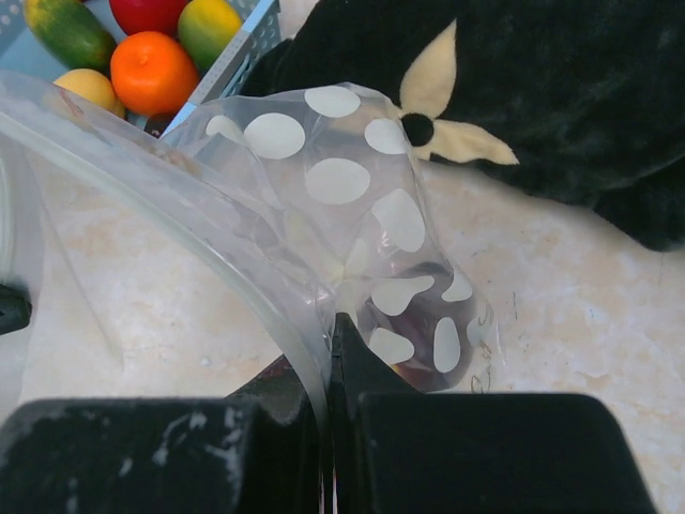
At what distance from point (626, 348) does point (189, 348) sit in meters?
0.375

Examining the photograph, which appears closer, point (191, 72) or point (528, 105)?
point (528, 105)

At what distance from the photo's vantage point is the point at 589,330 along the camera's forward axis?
358mm

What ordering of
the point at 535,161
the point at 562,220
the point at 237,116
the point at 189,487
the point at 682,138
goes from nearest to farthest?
the point at 189,487
the point at 237,116
the point at 682,138
the point at 535,161
the point at 562,220

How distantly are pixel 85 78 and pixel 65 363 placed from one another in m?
0.254

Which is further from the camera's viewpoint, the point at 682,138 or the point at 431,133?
the point at 431,133

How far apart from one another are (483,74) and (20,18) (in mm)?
487

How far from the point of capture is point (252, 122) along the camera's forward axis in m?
0.195

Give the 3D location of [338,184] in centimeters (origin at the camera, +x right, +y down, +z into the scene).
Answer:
(-0.2, -3.4, 18.6)

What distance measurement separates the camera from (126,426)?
0.034 meters

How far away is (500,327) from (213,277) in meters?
0.257

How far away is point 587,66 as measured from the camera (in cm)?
25.7

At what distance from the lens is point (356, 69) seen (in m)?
0.309

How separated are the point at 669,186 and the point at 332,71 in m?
0.256

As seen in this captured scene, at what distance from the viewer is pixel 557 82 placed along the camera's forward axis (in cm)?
26.9

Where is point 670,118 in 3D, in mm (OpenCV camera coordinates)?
(205, -89, 259)

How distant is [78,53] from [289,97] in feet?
0.972

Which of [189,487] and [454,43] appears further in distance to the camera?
[454,43]

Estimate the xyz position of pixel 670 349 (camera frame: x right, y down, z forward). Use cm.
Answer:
(27.8, 7.6, 35.1)

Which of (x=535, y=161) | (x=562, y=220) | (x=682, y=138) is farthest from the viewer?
(x=562, y=220)

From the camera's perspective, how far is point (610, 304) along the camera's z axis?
0.362 m

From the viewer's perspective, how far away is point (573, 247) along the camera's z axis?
376 mm

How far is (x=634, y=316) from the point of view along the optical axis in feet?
1.179
